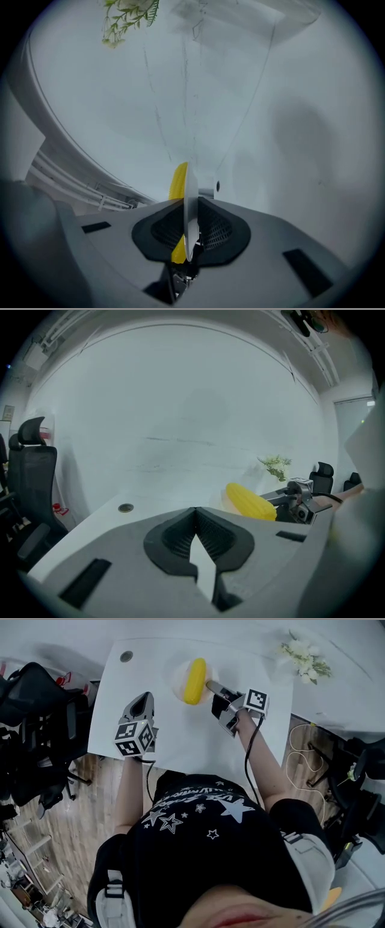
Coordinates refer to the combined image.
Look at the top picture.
1. I want to know how far the spot at (193, 139) is from the camera. Answer in millimetres. Just the number.
388
2. Is the spot at (177, 102) more remote from the camera than the spot at (254, 205)? (yes/no)
yes
3. Depth of the spot at (150, 84) from the viewer? Answer in millimetres. Just the number.
220
4. Given the spot at (265, 102) and the spot at (274, 185), return the one farther from the camera.
spot at (265, 102)
5. How far away from the viewer does the spot at (255, 88) sit? Answer in millimetres. Just the number.
197
